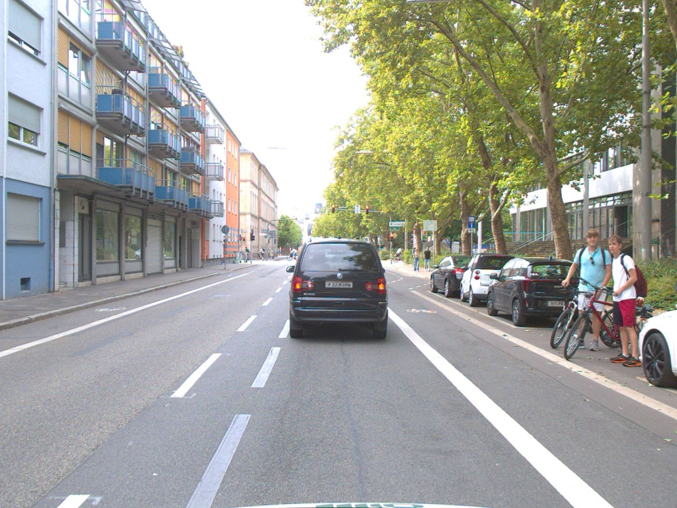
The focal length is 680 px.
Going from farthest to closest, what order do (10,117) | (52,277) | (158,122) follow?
(158,122)
(52,277)
(10,117)

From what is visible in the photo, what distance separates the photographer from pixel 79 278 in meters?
25.3

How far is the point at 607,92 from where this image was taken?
20.7 m

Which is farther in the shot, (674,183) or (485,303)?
(485,303)

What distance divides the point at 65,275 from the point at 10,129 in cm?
663

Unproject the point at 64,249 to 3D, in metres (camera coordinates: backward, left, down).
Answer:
(-24.83, 9.98, -0.17)

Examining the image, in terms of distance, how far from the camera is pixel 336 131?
59.5m

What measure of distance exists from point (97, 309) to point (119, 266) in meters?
12.1

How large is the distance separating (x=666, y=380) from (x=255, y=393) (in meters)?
4.96

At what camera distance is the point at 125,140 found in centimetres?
3114

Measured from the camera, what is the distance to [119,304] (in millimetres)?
20766

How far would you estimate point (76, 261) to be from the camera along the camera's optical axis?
2495 centimetres

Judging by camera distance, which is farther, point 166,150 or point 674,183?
point 166,150

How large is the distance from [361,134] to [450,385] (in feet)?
176

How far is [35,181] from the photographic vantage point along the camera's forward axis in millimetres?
21349

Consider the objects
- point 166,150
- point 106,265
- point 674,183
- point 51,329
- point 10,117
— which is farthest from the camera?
point 166,150

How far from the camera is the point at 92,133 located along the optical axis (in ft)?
88.7

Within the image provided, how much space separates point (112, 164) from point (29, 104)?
863 centimetres

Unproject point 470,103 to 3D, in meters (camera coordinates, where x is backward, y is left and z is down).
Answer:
(-30.48, -5.87, -6.42)

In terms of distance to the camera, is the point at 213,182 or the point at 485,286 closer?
the point at 485,286

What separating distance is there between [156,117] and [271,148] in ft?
47.3

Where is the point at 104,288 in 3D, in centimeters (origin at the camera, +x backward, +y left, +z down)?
(-2580, 886, 124)

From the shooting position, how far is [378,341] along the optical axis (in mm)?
11800
